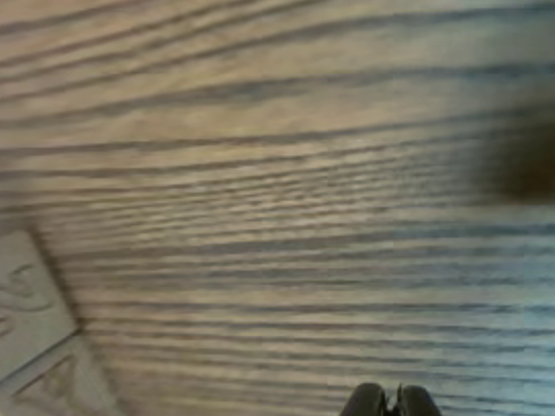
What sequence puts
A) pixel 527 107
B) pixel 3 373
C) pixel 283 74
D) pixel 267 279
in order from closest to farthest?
pixel 527 107 → pixel 283 74 → pixel 267 279 → pixel 3 373

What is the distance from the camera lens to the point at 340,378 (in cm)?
15.0

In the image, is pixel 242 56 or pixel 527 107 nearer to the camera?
pixel 527 107

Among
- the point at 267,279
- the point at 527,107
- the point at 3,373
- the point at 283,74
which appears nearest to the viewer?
the point at 527,107

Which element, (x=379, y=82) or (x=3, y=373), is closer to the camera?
(x=379, y=82)

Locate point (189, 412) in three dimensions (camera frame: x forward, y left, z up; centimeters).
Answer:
(18.0, 2.2, -5.3)

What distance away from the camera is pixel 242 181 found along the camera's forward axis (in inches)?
5.66

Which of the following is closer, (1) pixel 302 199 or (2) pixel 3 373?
(1) pixel 302 199

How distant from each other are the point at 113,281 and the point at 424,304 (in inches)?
3.26

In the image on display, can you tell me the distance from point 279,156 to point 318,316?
0.120 feet

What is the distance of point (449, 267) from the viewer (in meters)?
0.13

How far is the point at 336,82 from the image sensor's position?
0.12m

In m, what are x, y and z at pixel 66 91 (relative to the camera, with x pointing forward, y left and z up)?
(0.161, 0.047, 0.027)

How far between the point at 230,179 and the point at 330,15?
4.3cm

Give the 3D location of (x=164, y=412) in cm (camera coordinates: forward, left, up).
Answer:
(18.5, 2.9, -5.4)

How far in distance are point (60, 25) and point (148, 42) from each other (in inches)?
0.96

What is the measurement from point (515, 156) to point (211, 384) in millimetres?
98

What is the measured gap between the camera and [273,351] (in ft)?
0.52

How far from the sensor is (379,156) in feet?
0.41

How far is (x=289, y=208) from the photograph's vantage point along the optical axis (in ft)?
0.46

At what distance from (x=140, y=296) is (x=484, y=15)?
0.359ft

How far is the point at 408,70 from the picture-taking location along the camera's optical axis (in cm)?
11.6

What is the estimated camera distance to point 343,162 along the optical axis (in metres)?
0.13
